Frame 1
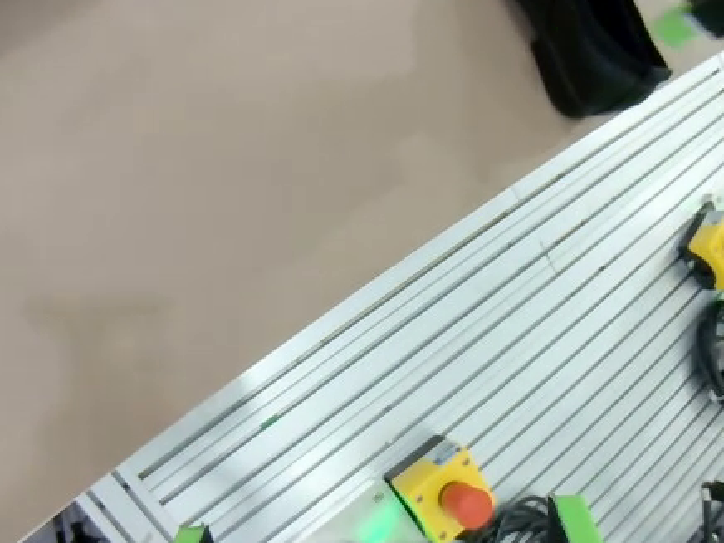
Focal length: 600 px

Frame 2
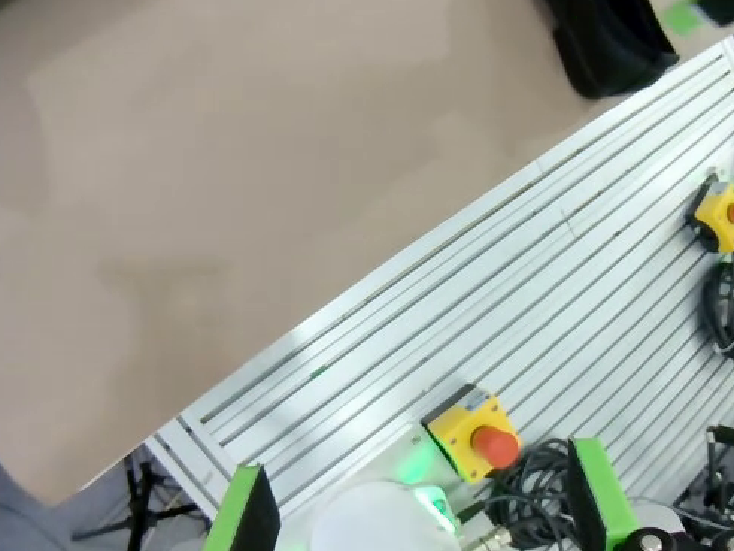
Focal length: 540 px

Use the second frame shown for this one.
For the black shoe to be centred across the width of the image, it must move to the left.
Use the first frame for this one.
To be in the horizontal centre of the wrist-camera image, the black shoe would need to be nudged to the left.
